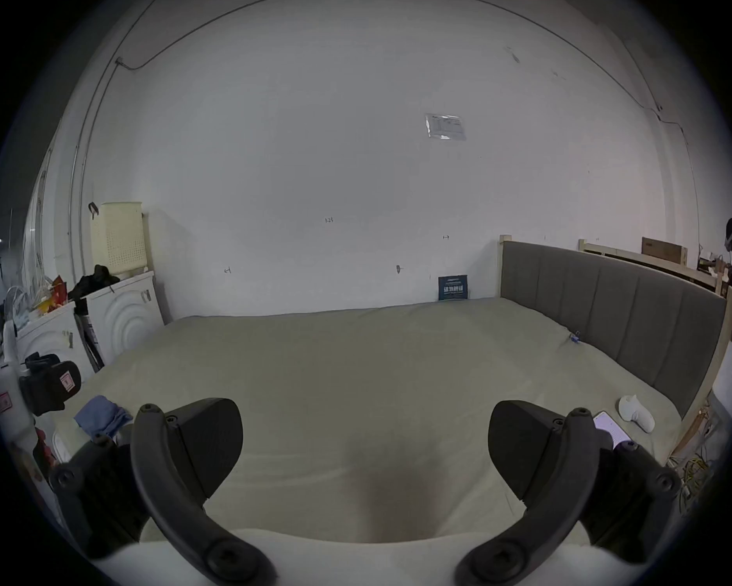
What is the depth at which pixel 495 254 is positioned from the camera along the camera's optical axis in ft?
3.723

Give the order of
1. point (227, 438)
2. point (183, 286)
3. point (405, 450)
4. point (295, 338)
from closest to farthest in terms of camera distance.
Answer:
1. point (227, 438)
2. point (405, 450)
3. point (295, 338)
4. point (183, 286)

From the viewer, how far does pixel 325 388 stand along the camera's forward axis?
0.535 meters

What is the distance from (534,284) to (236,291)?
1.535 metres

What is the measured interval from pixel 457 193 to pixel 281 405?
1.210m

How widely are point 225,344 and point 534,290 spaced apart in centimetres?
132.9

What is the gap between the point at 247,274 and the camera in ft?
3.725

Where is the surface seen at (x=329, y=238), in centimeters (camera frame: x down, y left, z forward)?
(-27.8, 18.8, 110.0)

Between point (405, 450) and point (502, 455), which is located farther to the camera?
point (405, 450)

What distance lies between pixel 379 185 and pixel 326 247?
41.5 cm

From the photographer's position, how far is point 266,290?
1161 millimetres

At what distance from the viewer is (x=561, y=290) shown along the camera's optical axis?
2.030 ft

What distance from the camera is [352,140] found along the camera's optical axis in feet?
3.187

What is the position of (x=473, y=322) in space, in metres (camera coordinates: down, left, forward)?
(0.118, -0.430, 0.821)

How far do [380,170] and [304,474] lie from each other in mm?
1198

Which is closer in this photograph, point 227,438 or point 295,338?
point 227,438

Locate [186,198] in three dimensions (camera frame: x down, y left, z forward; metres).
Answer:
(-0.584, 1.111, 1.001)

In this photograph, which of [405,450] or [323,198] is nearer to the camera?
[405,450]

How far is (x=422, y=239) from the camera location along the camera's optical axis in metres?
1.112

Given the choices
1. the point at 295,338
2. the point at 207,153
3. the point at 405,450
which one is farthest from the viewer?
the point at 207,153

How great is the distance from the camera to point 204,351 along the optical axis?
0.725 meters

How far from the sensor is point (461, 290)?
1184 millimetres

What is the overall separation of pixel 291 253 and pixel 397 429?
980 millimetres
